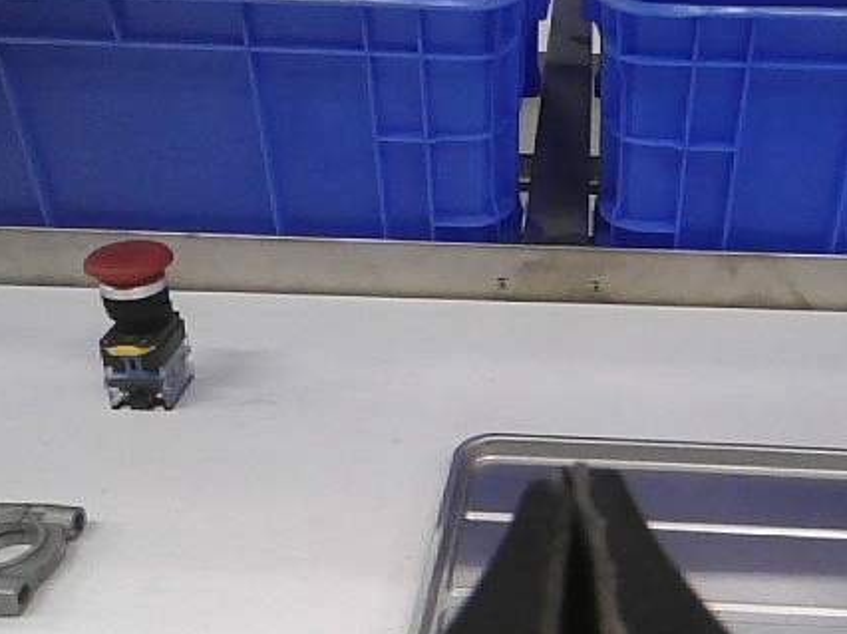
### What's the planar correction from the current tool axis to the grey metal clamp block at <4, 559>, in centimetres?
Aligning the claw with the grey metal clamp block at <4, 559> in gripper coordinates takes 21.7 centimetres left and 16.2 centimetres down.

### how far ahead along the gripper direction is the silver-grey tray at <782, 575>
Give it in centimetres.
22.1 centimetres forward.

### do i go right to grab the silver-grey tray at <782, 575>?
yes

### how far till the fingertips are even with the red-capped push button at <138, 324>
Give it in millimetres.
330 millimetres in the pointing direction.

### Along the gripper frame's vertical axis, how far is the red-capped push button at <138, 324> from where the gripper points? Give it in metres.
The up/down move of the end effector in its own frame that lines it up with the red-capped push button at <138, 324> is 0.111 metres down.

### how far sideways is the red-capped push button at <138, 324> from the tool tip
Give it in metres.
0.203 metres left to line up with the red-capped push button at <138, 324>.

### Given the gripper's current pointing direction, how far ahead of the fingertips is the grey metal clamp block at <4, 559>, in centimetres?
Approximately 21.9 centimetres.

